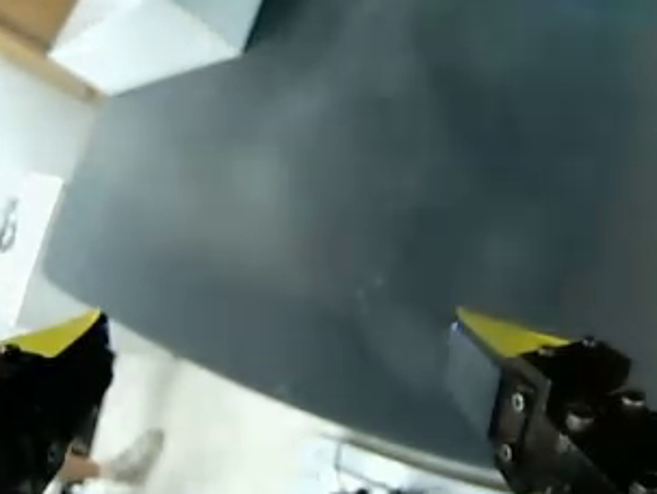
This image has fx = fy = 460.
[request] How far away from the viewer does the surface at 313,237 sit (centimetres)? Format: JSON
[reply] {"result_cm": 38.9}
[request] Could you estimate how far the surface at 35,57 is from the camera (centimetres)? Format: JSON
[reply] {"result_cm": 118.0}
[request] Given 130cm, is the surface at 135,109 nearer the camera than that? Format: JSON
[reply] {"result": true}
